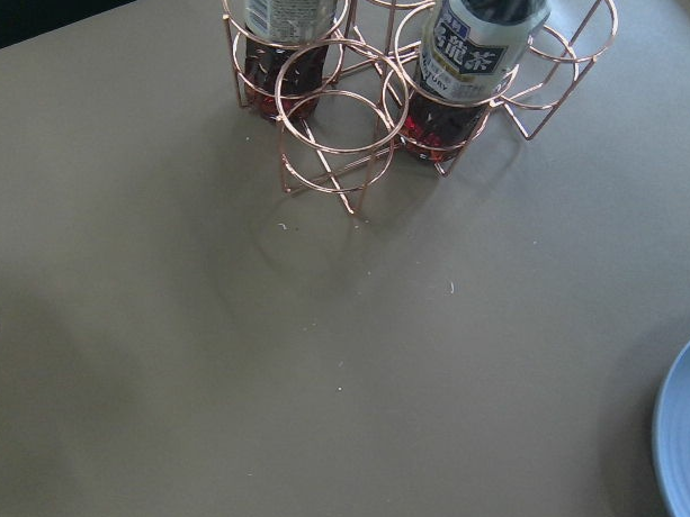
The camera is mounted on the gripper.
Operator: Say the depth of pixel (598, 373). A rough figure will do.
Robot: 41 centimeters
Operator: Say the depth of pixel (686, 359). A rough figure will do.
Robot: 40 centimeters
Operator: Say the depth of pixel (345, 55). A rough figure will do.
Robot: 48 centimeters
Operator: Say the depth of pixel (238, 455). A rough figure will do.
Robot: 37 centimeters
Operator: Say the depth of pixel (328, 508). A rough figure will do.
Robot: 36 centimeters
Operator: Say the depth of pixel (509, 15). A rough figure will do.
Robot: 29 centimeters
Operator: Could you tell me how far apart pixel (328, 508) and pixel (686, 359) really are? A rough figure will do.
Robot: 29 centimeters
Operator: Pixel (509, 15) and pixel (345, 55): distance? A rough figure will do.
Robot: 22 centimeters
